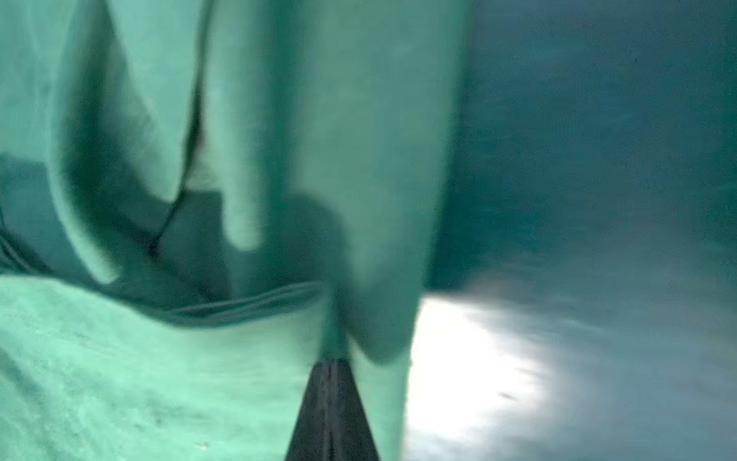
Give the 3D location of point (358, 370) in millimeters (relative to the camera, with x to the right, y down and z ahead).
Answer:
(-4, 40, 113)

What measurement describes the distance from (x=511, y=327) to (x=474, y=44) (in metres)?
0.07

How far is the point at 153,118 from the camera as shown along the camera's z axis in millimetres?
88

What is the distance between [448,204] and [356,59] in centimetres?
4.4

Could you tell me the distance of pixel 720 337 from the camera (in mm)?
96

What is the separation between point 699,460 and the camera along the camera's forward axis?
0.353 ft

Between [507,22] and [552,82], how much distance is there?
0.02 m

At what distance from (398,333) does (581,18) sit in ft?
0.28

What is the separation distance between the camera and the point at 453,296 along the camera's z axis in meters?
0.11

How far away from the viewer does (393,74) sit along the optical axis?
83mm

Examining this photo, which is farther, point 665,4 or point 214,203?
point 214,203

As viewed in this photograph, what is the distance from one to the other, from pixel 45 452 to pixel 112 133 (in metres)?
0.16

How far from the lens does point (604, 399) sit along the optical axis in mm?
108

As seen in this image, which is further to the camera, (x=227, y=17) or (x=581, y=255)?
(x=581, y=255)

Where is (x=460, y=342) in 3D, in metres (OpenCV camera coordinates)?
(0.026, 0.030, 0.112)

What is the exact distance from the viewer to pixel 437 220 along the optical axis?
97 mm

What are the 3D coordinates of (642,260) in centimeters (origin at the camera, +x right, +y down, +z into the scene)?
(6.5, 0.6, 9.4)

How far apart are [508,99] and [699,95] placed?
0.04 metres

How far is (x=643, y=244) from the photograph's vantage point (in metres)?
0.09

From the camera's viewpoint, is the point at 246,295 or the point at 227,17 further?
the point at 246,295

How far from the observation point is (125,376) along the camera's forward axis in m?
0.12
